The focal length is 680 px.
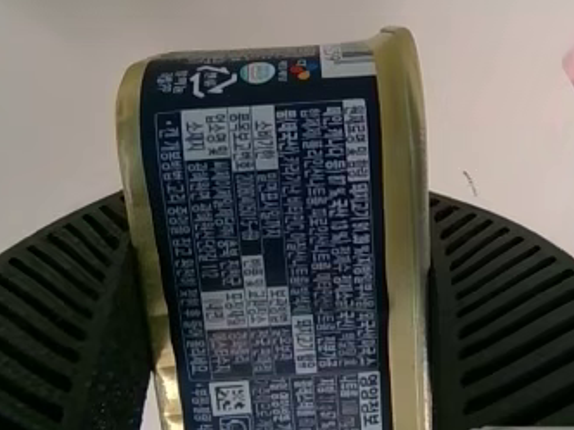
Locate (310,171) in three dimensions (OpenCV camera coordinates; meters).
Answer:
(0.004, -0.007, 0.108)

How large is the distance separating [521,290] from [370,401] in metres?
0.036

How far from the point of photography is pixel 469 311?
98 millimetres

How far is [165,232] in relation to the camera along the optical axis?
113 mm

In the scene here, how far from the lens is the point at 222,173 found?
4.31 inches

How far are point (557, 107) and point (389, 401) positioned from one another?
254 mm

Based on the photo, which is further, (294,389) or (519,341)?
(294,389)

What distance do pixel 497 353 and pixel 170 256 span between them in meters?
0.055

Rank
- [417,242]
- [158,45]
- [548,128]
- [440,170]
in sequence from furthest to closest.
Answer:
[548,128] > [440,170] > [158,45] > [417,242]

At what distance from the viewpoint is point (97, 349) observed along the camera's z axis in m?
0.093

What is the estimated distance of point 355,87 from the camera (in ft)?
0.347

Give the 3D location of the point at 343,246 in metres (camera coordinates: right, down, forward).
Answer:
(0.009, 0.005, 0.111)

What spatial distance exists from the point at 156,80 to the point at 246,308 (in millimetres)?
40

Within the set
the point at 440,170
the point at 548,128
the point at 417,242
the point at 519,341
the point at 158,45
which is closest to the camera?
the point at 519,341

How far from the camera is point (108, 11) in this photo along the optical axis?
0.575ft

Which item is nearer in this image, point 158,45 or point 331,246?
point 331,246

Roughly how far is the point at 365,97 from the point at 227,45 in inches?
4.15

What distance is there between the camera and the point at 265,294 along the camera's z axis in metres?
0.114

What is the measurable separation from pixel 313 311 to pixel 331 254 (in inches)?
0.42

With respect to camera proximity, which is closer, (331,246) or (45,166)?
(331,246)

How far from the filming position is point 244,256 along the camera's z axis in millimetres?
113

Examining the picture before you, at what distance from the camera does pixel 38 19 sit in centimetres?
16.8

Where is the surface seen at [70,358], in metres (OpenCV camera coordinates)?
(-0.029, 0.019, 0.094)
